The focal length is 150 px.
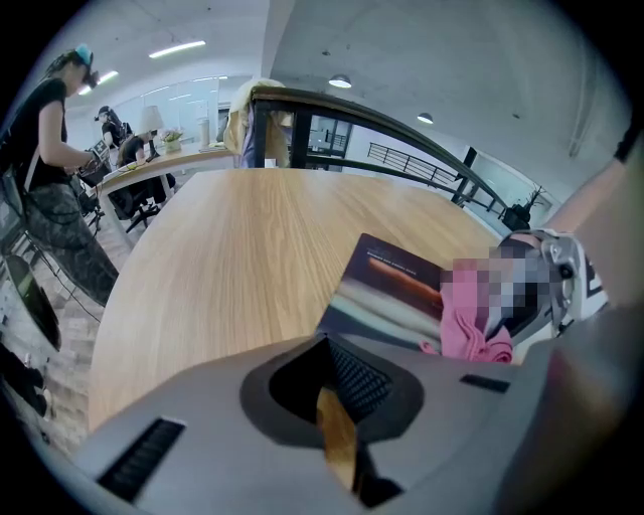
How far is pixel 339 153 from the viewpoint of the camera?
17.207 feet

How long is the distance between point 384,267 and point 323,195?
0.21m

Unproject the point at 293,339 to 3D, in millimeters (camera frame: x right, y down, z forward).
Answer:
(-22, 63, 107)

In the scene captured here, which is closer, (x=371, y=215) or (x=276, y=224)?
(x=276, y=224)

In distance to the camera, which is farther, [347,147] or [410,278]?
[347,147]

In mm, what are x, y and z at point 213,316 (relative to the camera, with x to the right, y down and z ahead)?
(-88, 48, 104)

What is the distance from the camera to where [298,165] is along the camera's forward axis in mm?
547

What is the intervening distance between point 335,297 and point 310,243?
0.08m

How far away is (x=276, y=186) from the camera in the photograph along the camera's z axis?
0.31 meters

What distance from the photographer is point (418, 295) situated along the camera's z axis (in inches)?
6.11

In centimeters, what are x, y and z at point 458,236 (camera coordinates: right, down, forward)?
(35.9, -5.4, 31.8)

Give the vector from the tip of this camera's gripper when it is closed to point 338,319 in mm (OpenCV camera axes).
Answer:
(6, 0, 13)

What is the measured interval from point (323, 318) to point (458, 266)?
0.873 ft

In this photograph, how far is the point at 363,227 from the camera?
0.24 meters

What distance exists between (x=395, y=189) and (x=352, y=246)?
1.434 ft

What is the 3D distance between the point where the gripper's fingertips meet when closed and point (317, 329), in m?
0.01

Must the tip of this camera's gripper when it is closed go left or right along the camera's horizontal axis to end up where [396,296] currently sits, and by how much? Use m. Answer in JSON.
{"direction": "right", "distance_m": 0.072}

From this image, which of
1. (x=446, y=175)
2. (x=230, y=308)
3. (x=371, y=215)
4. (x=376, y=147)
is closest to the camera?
(x=230, y=308)

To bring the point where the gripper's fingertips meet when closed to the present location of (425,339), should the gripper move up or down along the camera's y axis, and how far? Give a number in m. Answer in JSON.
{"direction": "down", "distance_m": 0.025}

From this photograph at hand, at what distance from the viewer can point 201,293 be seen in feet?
0.38

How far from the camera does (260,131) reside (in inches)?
16.34

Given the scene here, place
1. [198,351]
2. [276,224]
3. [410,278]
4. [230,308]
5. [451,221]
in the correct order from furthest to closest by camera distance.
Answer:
[451,221]
[276,224]
[410,278]
[230,308]
[198,351]

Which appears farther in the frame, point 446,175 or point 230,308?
point 446,175

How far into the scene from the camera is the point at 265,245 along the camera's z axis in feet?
0.57

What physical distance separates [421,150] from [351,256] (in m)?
0.87

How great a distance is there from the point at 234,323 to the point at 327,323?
75mm

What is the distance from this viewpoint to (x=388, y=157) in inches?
189.64
